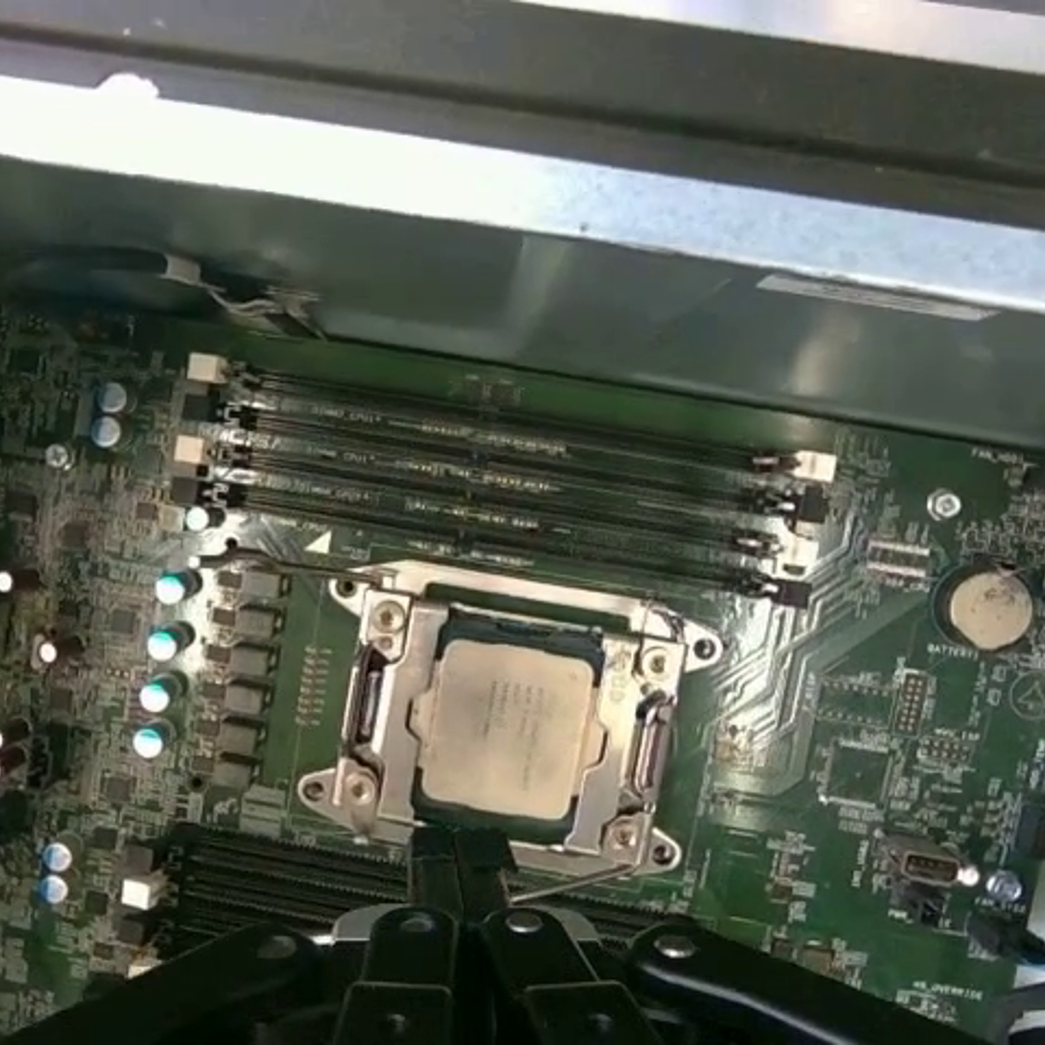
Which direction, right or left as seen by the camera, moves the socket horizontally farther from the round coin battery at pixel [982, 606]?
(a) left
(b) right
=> a
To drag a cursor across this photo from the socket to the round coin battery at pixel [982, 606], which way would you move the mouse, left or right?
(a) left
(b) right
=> b
